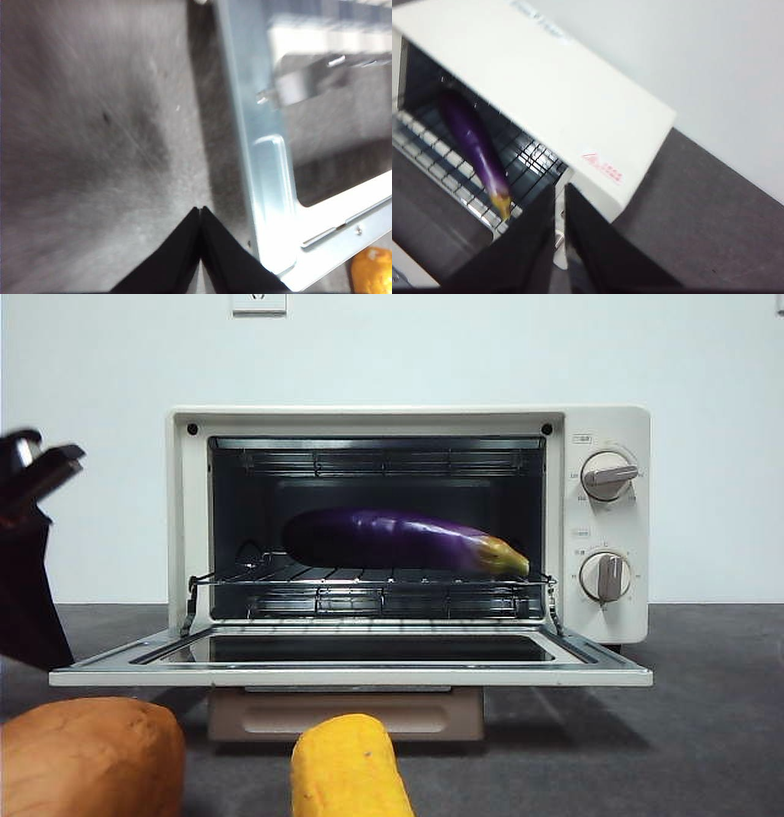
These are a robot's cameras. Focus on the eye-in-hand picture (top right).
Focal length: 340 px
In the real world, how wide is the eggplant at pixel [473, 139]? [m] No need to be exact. 0.04
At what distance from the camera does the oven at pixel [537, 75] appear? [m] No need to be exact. 0.44
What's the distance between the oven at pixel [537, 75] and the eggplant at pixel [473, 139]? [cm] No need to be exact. 12
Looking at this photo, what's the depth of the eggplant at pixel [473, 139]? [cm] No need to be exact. 47
